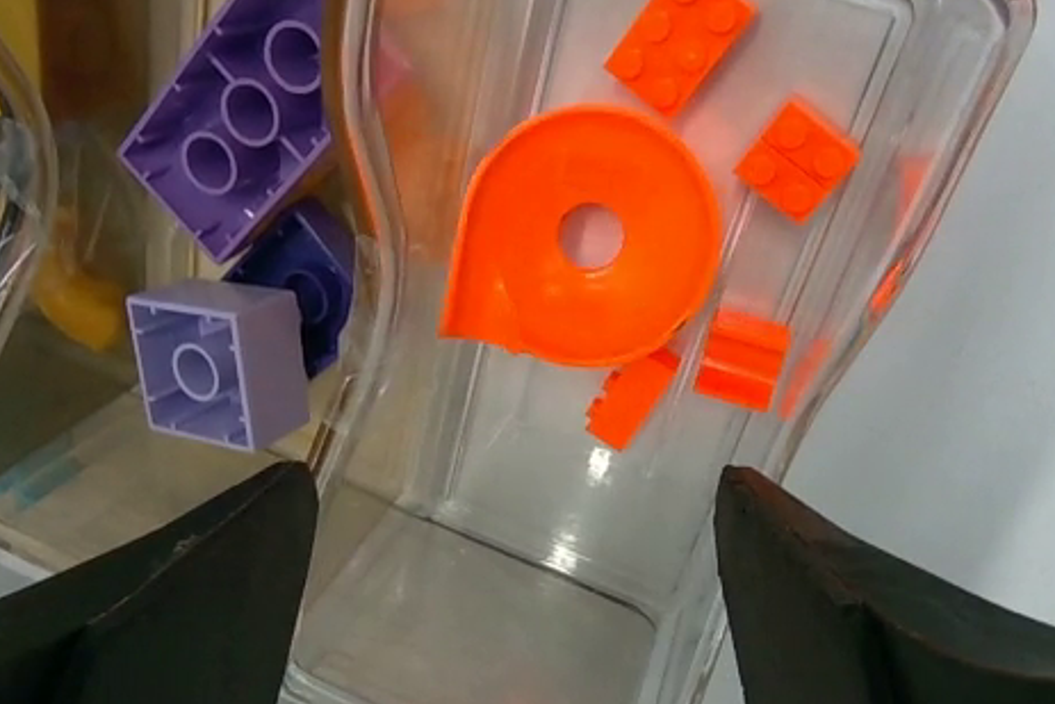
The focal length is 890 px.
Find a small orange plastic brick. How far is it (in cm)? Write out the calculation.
Position in the image: (693, 17)
Opposite edges: (644, 7), (715, 65)
Size in the image = √((715 - 644)² + (65 - 7)²) = 92 px
Physical size ≈ 1.6 cm
Depth = focal length × physical size / size in the image = 890 × 1.6 / 92 = 15.5 cm
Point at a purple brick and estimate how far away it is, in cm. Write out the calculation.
Position in the image: (229, 137)
Opposite edges: (192, 50), (323, 150)
Size in the image = √((323 - 192)² + (150 - 50)²) = 165 px
Physical size ≈ 3.3 cm
Depth = focal length × physical size / size in the image = 890 × 3.3 / 165 = 17.8 cm
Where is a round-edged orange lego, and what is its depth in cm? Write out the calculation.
Position in the image: (522, 297)
Opposite edges: (559, 364), (622, 107)
Size in the image = √((622 - 559)² + (364 - 107)²) = 265 px
Physical size ≈ 5.1 cm
Depth = focal length × physical size / size in the image = 890 × 5.1 / 265 = 17.1 cm
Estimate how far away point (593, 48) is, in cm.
17.2
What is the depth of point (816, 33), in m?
0.157
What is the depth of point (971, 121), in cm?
10.4
